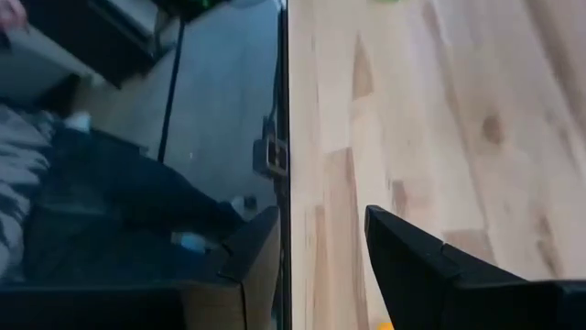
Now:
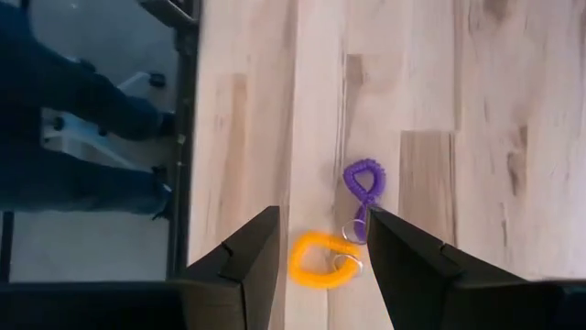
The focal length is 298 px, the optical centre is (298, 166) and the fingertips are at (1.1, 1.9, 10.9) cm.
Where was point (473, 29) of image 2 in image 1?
[480, 152]
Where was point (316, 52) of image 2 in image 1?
[370, 184]
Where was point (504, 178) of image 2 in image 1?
[541, 264]
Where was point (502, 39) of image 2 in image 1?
[503, 156]
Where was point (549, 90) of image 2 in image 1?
[555, 188]
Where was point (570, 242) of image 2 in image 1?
out of view
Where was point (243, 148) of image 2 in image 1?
[326, 258]
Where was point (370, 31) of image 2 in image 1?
[405, 165]
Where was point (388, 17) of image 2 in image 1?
[416, 154]
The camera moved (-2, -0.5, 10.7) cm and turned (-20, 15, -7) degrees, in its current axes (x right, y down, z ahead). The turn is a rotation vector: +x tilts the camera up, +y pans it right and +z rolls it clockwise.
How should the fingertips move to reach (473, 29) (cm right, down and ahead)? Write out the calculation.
In image 1: (480, 152)
Lens distortion: small
With the camera's turn undone = (480, 152) rotated by (20, -15, 7) degrees = (400, 67)
Disparity in x = 400 − 473 = -73 px
Pixels from centre = 400 − 298 = 102 px
Depth = (focal length × move right − pixels from centre × move ahead) / disparity = (298 × (-2) − 102 × 10.7) / (-73) = (-596 − 1091.4) / (-73) = -1687.4 / (-73) = 23.1 cm
Right of the camera ≈ 13.7 cm
Down from the camera ≈ -10.8 cm
Offset = (right, down, depth) − fingertips = (13.7, -10.8, 23.1) − (1.1, 1.9, 10.9) = (12.6, -12.7, 12.2) cm
Is that point where the fingertips would close? no
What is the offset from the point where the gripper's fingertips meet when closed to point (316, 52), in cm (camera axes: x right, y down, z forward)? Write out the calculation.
In image 1: (370, 184)
Lens distortion: small
With the camera's turn undone = (370, 184) rotated by (20, -15, 7) degrees = (295, 82)
Disparity in y = 82 − 52 = 30 px
Pixels from centre = 82 − 166 = -84 px
Depth = (focal length × move down − pixels from centre × move ahead) / disparity = (298 × (-0.5) − (-84) × 10.7) / 30 = (-149 − (-898.8)) / 30 = 749.8 / 30 = 25.0 cm
Right of the camera = (x − centre x) × depth / focal length = (316 − 298) × 25.0 / 298 = 1.5 cm
Down from the camera = (y − centre y) × depth / focal length = (52 − 166) × 25.0 / 298 = -9.6 cm
Offset = (right, down, depth) − fingertips = (1.5, -9.6, 25.0) − (1.1, 1.9, 10.9) = (0.4, -11.5, 14.1) cm
Is that point where the fingertips would close? no
